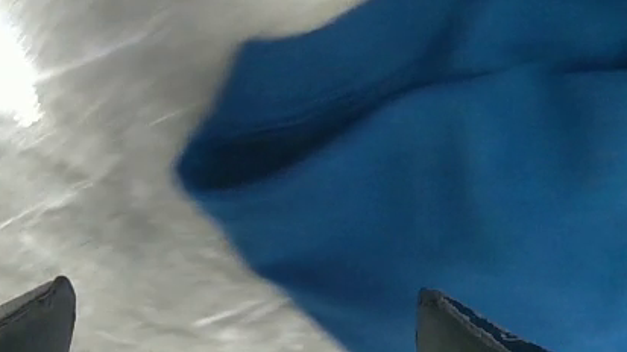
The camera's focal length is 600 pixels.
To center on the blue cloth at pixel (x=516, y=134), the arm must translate right.
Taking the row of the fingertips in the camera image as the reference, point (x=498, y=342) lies below it.
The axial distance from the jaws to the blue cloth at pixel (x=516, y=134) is 0.063m.
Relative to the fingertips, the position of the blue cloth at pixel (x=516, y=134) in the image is higher.
